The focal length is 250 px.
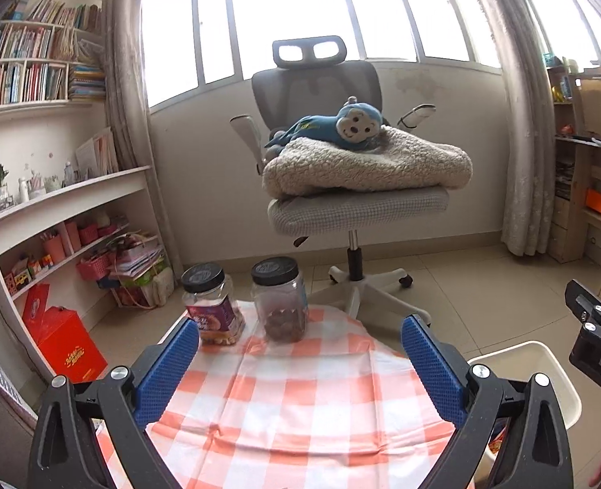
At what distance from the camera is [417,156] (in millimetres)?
520

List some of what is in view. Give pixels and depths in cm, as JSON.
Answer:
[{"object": "folded cream blanket", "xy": [367, 167], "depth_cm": 52.0}, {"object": "orange-and-white checked tablecloth", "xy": [305, 403], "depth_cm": 35.3}, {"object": "blue monkey plush", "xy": [338, 127], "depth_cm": 56.7}]

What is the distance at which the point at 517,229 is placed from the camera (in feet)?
3.171

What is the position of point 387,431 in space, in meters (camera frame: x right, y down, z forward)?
(0.125, 0.267, 0.273)

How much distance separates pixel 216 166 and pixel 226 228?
13.86 inches

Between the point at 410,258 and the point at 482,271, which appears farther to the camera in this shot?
the point at 410,258

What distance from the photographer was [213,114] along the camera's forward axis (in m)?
1.171

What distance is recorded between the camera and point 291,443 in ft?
0.928

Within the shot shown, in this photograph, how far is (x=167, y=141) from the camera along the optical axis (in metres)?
1.229

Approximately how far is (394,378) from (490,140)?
141.1 centimetres

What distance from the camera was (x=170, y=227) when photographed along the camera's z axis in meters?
1.318

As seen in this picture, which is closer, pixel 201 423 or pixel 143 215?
pixel 201 423

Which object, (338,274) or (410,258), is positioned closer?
(338,274)

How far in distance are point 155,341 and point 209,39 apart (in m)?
1.604

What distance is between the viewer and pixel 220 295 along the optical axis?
1.569ft

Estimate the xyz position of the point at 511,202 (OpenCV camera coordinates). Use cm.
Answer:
(113.8, -23.1, 99.9)

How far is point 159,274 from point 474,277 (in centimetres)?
163.1

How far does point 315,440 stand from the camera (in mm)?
282
